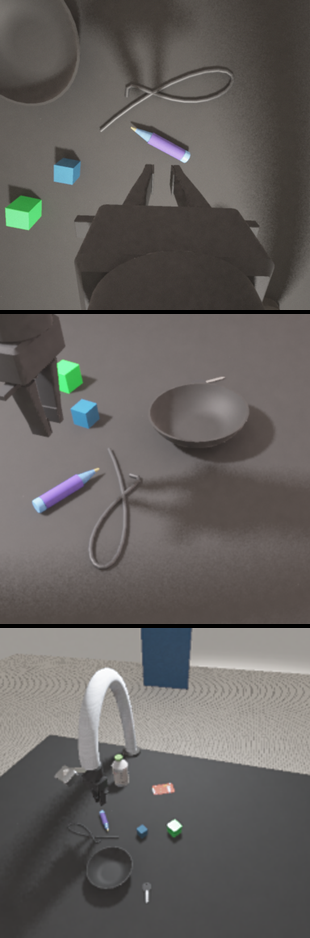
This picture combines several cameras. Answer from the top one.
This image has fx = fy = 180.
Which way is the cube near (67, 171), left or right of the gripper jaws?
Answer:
left
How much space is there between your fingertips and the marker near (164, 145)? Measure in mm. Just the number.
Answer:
88
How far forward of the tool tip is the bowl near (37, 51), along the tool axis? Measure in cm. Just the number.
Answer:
10.2
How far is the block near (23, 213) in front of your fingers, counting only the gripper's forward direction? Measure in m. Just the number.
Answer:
0.074
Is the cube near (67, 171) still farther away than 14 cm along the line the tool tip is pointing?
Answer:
No
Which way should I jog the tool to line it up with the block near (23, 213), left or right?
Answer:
left
